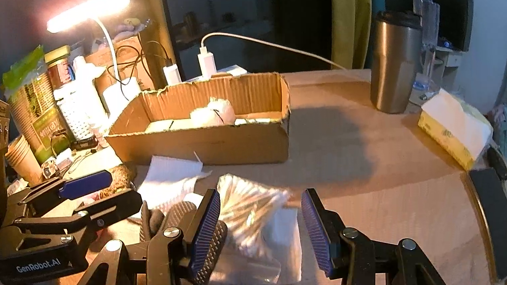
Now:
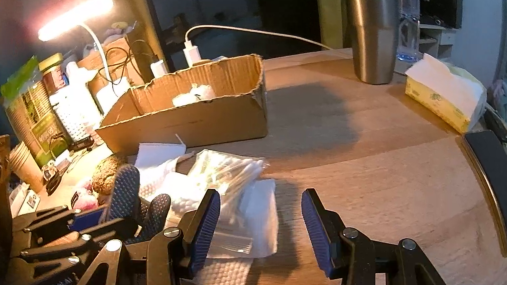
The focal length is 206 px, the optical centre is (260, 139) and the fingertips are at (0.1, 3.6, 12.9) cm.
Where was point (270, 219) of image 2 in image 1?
[294, 248]
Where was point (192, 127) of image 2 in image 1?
[212, 147]
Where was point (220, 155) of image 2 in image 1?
[246, 183]
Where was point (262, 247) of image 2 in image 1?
[286, 275]
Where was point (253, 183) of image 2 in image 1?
[277, 212]
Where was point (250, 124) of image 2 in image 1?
[274, 149]
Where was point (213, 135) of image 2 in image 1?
[234, 157]
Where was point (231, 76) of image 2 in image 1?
[251, 93]
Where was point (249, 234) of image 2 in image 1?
[275, 264]
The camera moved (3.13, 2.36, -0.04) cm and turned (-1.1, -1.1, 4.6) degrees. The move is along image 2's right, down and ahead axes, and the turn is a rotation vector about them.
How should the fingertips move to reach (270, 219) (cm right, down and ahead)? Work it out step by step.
Match in image 1: (294, 248)
Lens distortion: too large to triangulate
Estimated depth ≈ 15.6 cm
Right of the camera ≈ 0.8 cm
Down from the camera ≈ 6.4 cm
From the fingertips = (right, down, depth) - fingertips = (0.8, 6.4, 15.6) - (0.1, 3.6, 12.9) = (0.7, 2.8, 2.7) cm
Is that point where the fingertips would close? no
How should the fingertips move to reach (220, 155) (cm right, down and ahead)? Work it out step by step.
Match in image 1: (246, 183)
Lens distortion: small
With the camera's turn undone = (246, 183) rotated by (1.1, 1.1, -4.6) degrees = (253, 180)
Shift in x = 253 - 220 = 33 px
Pixels from centre = 253 - 260 = -7 px
Depth = (focal length × move right - pixels from centre × move ahead) / shift = (206 × 3.13 - (-7) × (-0.04)) / 33 = (644.78 - 0.28) / 33 = 644.5 / 33 = 19.5 cm
Right of the camera = (x - centre x) × depth / focal length = (220 - 260) × 19.5 / 206 = -3.8 cm
Down from the camera = (y - centre y) × depth / focal length = (155 - 139) × 19.5 / 206 = 1.5 cm
From the fingertips = (right, down, depth) - fingertips = (-3.8, 1.5, 19.5) - (0.1, 3.6, 12.9) = (-3.9, -2.1, 6.6) cm
Is that point where the fingertips would close? no
